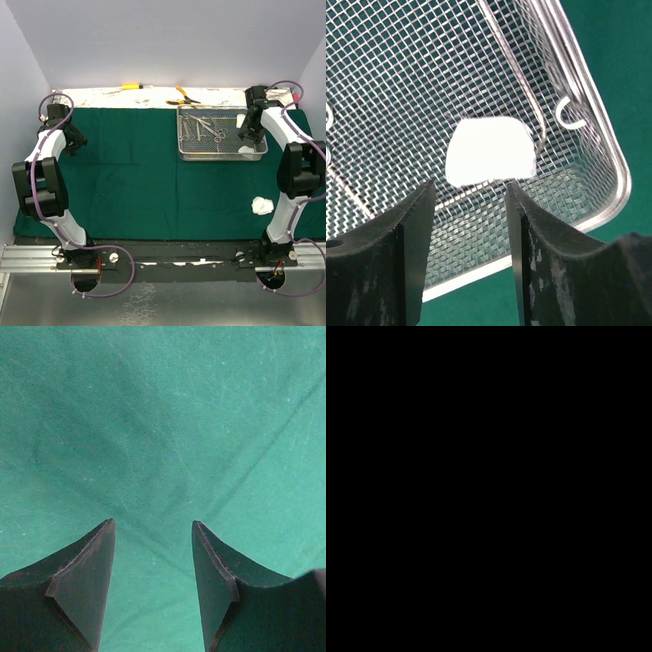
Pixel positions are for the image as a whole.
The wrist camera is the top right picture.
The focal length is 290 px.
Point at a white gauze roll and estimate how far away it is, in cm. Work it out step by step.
Pixel: (490, 153)
Edges: (446, 154), (533, 143)
Size in the image = √((533 − 446)² + (154 − 143)²) = 88 px
Physical size ≈ 6.2 cm
Distance from the camera = focal length × physical size ÷ size in the image = 290 × 6.2 ÷ 88 = 20.4 cm
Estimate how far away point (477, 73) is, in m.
0.19
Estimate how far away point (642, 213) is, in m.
0.24
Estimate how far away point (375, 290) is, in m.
0.07
